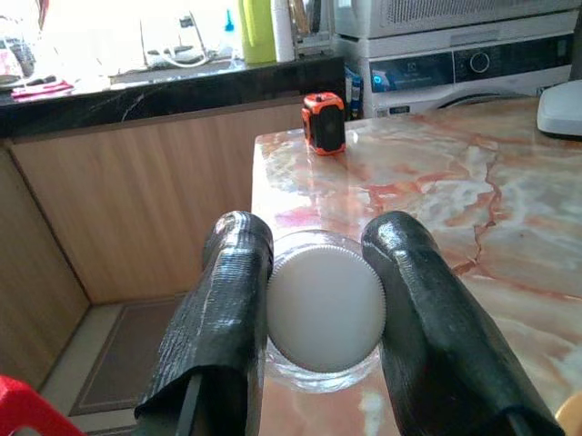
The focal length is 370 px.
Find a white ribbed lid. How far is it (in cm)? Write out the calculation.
Location: (326, 304)
Opposite edges: (326, 245), (326, 371)
Apparent size = 371 - 245 = 126 px
Physical size ≈ 2.7 cm
Depth = focal length · physical size / apparent size = 370 · 2.7 / 126 = 7.9 cm
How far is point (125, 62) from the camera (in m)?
1.427
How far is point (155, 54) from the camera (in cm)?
142.1
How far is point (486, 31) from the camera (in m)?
0.927
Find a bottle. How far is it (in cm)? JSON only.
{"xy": [255, 54], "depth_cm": 110.4}
